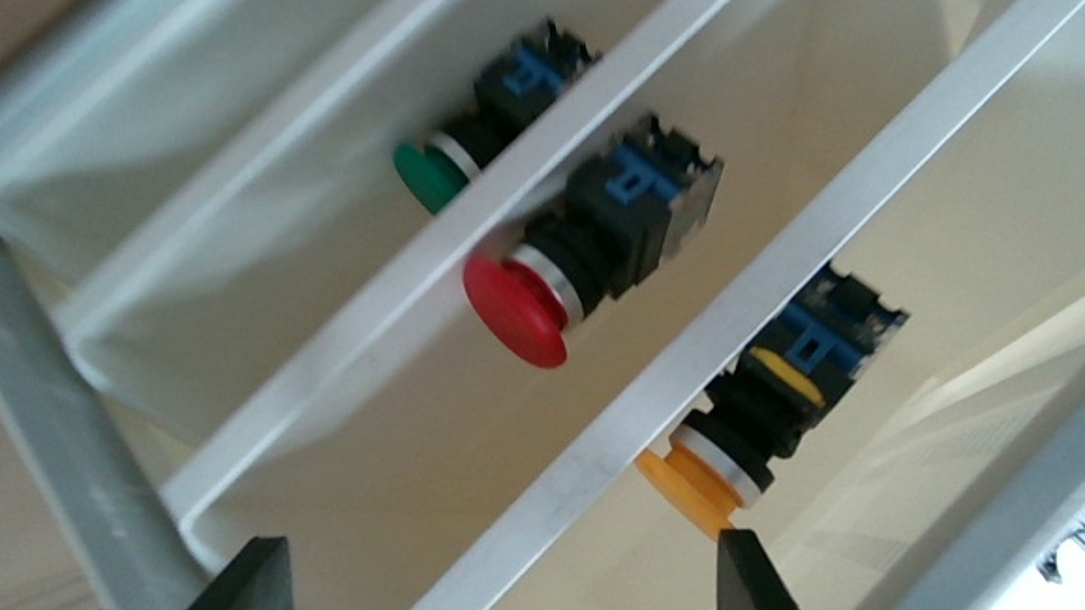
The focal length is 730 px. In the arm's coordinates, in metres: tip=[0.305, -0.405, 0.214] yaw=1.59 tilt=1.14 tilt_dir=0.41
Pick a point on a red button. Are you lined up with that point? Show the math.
Red button: pixel (579, 269)
Spot straight below the gripper: (222, 190)
Gap right in the image ~ 0.062 m
Gap up in the image ~ -0.003 m
Image right, in the arm's axes = (cos(yaw), sin(yaw)) = (cos(1.59), sin(1.59)) = (-0.019, 1.000)
Image up, in the arm's axes = (-sin(yaw), cos(yaw)) = (-1.000, -0.019)
Move = gap right * image right + gap up * image up = 0.062 * (-0.019, 1.000) + (-0.003) * (-1.000, -0.019) = (0.002, 0.062) m
Goal = tip + move = (0.305, -0.405) + (0.002, 0.062) = (0.307, -0.343) m
Distance to move = sqrt(0.002**2 + 0.062**2) = 0.062 m
Lined up (within 0.02 m)? 0.062 >= 0.02, so no
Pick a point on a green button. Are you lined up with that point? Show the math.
Green button: pixel (475, 137)
Spot straight below the gripper: (222, 190)
Gap right in the image ~ 0.078 m
Gap up in the image ~ -0.025 m (as if seen from straight overhead; perspective puts the point's pixel above the landing spot)
Image right, in the arm's axes = (cos(yaw), sin(yaw)) = (cos(1.59), sin(1.59)) = (-0.019, 1.000)
Image up, in the arm's axes = (-sin(yaw), cos(yaw)) = (-1.000, -0.019)
Move = gap right * image right + gap up * image up = 0.078 * (-0.019, 1.000) + (-0.025) * (-1.000, -0.019) = (0.024, 0.078) m
Goal = tip + move = (0.305, -0.405) + (0.024, 0.078) = (0.329, -0.327) m
Distance to move = sqrt(0.024**2 + 0.078**2) = 0.082 m
Lined up (within 0.02 m)? 0.082 >= 0.02, so no
